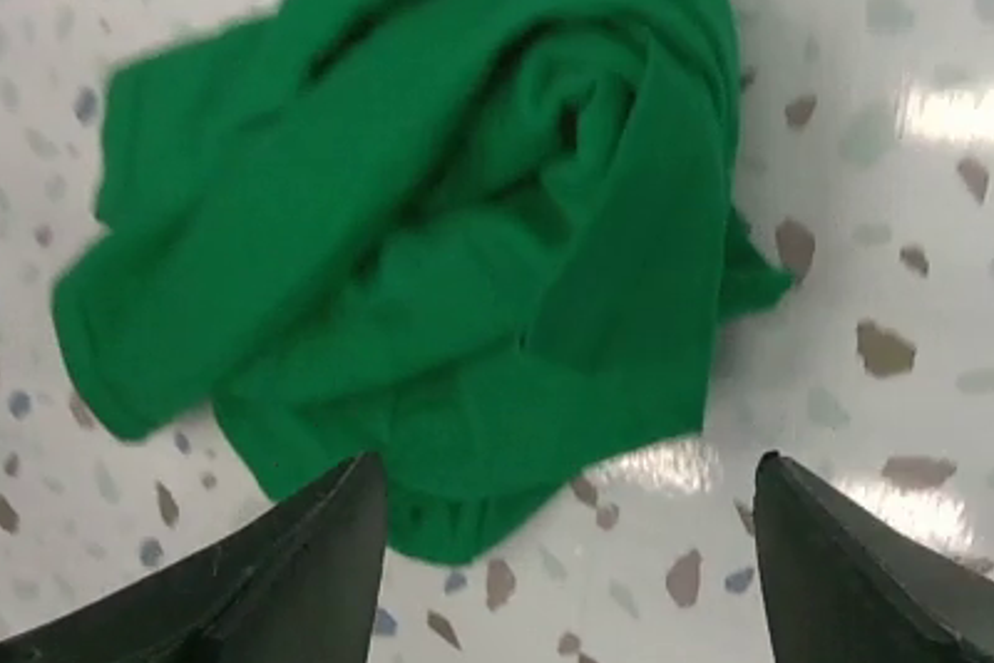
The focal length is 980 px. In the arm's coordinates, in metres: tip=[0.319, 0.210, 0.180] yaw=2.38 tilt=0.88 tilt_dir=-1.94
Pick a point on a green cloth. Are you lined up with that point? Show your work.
Green cloth: pixel (421, 222)
Where the gripper would land if it went straight down: (802, 379)
Gap right in the picture ≈ -0.106 m
Gap up in the picture ≈ 0.048 m
Picture right, in the arm's axes = (cos(yaw), sin(yaw)) = (cos(2.38), sin(2.38)) = (-0.724, 0.690)
Picture up, in the arm's axes = (-sin(yaw), cos(yaw)) = (-0.690, -0.724)
Move = gap right × picture right + gap up × picture up = -0.106 × (-0.724, 0.690) + 0.048 × (-0.690, -0.724) = (0.044, -0.108) m
Target = tip + move = (0.319, 0.210) + (0.044, -0.108) = (0.363, 0.102) m
Distance to move = √(0.044² + (-0.108)²) = 0.117 m
Lined up (within 0.02 m)? 0.117 ≥ 0.02, so no
